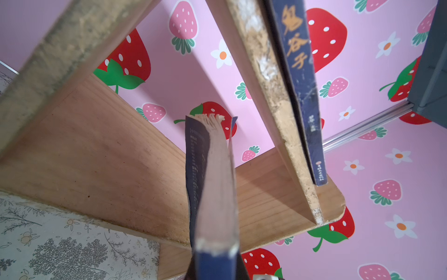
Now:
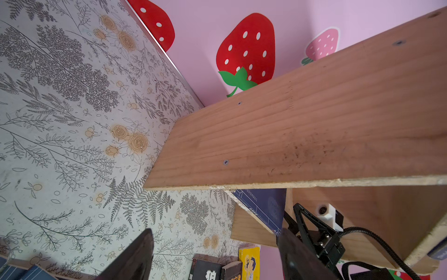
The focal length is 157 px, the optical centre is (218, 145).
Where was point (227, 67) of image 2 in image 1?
hidden
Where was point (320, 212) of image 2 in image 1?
moved
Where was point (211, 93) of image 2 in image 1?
hidden
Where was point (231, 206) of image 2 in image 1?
hidden
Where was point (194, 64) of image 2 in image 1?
hidden
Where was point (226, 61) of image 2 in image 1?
hidden
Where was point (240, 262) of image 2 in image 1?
out of view
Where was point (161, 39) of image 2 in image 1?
out of view
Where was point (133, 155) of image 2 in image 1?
out of view
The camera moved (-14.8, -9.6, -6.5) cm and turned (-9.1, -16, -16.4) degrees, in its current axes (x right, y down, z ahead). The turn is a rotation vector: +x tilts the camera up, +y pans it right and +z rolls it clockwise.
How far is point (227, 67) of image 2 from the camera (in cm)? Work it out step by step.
Match in image 1: hidden, so can't triangulate
Depth by eye ≈ 46.4 cm
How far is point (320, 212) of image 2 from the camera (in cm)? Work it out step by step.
Match in image 1: it moved, so can't triangulate
Depth by eye ≈ 32.3 cm
